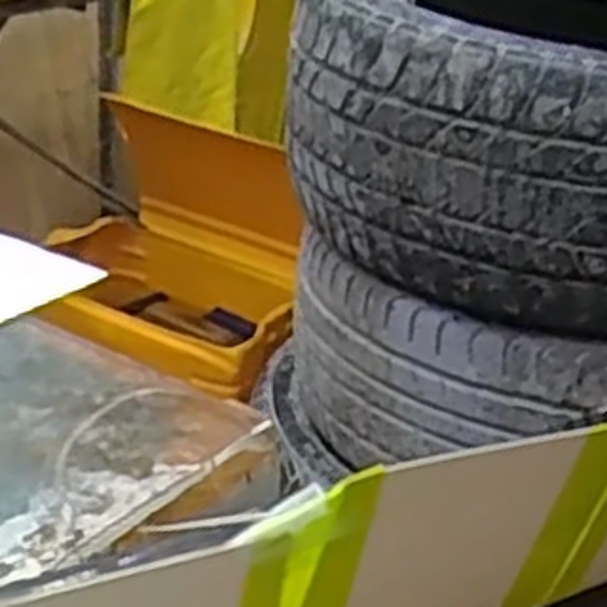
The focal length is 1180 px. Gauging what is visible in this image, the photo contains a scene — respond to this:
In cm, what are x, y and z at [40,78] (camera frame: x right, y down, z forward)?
(-42.8, -36.5, 202.8)

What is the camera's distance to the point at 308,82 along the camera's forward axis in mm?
1101

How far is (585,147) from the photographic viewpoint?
923 millimetres

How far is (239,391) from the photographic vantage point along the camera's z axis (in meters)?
1.48

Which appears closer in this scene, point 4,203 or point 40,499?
point 40,499

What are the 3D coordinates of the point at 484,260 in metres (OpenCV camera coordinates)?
(0.152, -0.036, 0.987)

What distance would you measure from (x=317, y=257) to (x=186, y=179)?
0.58 meters

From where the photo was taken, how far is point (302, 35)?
1.12m

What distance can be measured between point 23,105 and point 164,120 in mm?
372

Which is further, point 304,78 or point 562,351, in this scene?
point 304,78

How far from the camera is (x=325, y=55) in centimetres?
106.3

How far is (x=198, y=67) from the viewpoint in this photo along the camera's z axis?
71.06 inches

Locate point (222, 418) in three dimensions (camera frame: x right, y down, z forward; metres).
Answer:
(-0.024, 0.034, 0.348)

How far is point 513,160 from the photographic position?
3.094ft

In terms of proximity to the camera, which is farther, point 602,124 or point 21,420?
point 602,124

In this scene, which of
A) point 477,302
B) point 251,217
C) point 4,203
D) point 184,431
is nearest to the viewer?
point 184,431

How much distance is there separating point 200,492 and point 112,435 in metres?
0.03

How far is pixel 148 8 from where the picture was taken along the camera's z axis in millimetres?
1723

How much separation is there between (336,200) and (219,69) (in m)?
0.79

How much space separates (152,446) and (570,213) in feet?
2.21

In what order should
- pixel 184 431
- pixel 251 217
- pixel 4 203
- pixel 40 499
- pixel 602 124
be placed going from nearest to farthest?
pixel 40 499 < pixel 184 431 < pixel 602 124 < pixel 251 217 < pixel 4 203

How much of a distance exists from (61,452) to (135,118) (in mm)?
1489

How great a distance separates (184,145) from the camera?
5.679 feet
